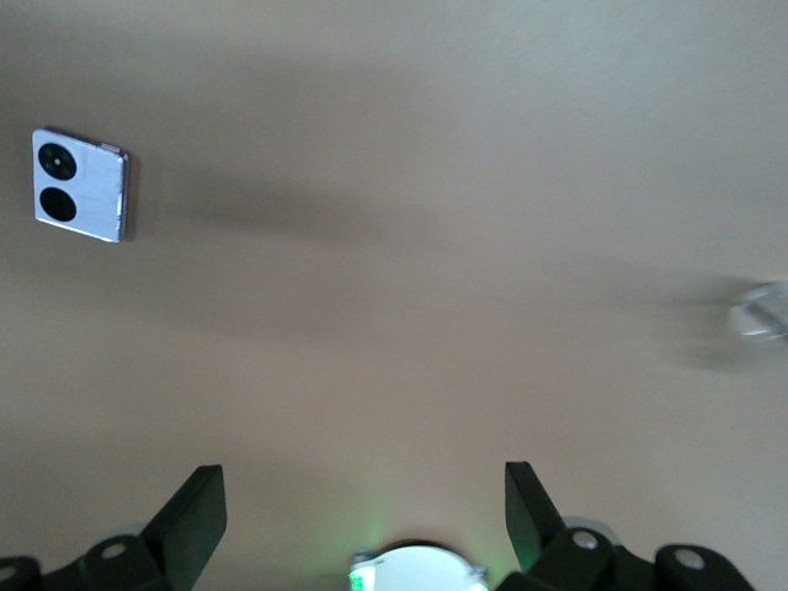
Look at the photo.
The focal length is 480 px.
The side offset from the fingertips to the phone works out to 261mm to the left.
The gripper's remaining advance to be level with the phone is 266mm.
